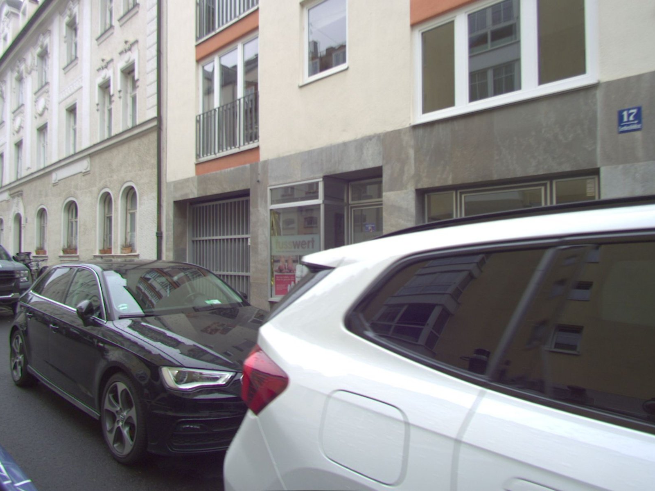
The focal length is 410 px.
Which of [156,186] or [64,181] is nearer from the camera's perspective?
[156,186]

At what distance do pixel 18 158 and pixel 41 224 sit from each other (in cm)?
493

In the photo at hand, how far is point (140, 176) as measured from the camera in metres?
11.1

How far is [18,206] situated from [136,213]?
11.6 m

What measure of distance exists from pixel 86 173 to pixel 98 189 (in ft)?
3.81

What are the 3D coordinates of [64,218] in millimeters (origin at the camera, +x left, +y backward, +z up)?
(9994, -15172, 1009)

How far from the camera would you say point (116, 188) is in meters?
12.1

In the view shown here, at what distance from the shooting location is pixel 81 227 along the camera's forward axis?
1382cm

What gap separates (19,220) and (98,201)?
1013cm

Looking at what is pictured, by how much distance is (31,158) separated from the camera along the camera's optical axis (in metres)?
17.7

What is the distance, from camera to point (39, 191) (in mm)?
16841

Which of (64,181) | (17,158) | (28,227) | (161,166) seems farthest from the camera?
(17,158)

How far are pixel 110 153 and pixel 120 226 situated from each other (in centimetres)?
235

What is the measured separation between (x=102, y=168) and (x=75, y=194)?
2.31 metres

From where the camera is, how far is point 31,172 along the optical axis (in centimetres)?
1772

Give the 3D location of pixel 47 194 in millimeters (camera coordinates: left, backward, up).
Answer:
(11371, -16180, 2028)

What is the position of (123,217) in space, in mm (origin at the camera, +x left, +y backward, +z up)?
(6118, -12034, 820)

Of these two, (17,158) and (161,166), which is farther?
(17,158)

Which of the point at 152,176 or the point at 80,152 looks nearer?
the point at 152,176

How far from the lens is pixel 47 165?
16189mm

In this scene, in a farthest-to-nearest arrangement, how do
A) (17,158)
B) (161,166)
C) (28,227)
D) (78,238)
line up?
(17,158)
(28,227)
(78,238)
(161,166)

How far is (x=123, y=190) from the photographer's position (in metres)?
11.9

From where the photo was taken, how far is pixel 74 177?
14.4 metres
